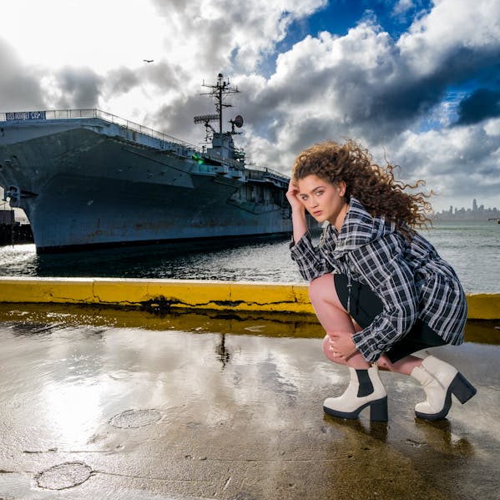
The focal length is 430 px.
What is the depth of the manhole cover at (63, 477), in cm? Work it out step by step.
Edges: (35, 485), (91, 468)
Actual size ~ 22.3 cm
Size in pixels = sqrt((91 - 35)**2 + (485 - 468)**2) = 59 px
Distance from the camera = focal length * actual size / size in pixels = 430 * 22.3 / 59 = 162.5 cm
